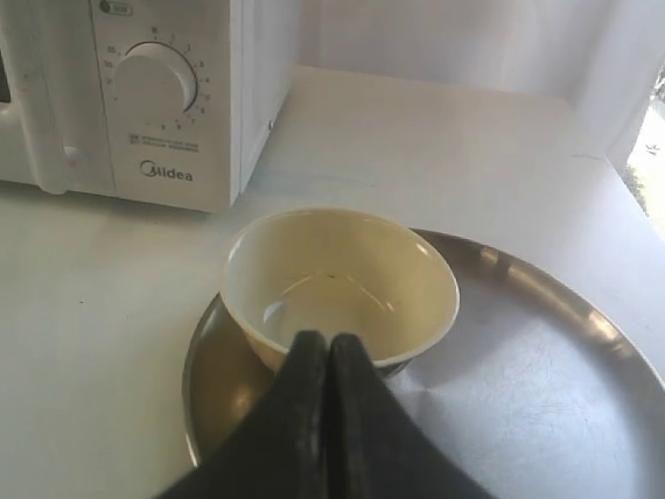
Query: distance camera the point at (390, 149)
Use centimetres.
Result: 54.9 cm
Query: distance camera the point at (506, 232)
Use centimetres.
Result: 45.0 cm
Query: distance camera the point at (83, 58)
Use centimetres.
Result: 32.7 cm
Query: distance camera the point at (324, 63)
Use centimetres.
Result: 72.0 cm
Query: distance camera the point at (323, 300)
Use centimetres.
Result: 35.1 cm
